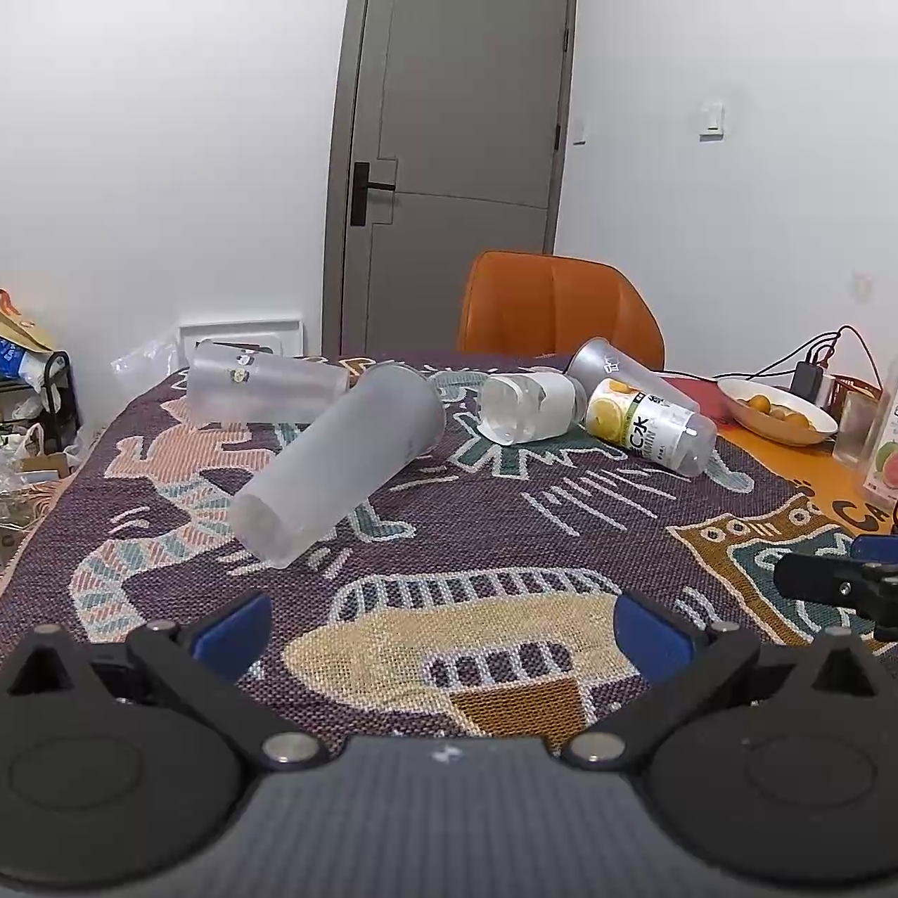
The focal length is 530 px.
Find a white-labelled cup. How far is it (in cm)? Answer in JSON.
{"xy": [524, 408], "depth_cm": 46.8}
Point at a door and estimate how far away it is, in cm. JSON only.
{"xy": [451, 176], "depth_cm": 168.6}
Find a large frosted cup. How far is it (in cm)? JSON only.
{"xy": [338, 458], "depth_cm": 34.6}
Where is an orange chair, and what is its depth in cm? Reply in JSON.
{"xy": [556, 310], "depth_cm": 105.6}
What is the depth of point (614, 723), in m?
0.06
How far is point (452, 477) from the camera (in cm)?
43.7
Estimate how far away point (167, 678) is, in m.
0.07
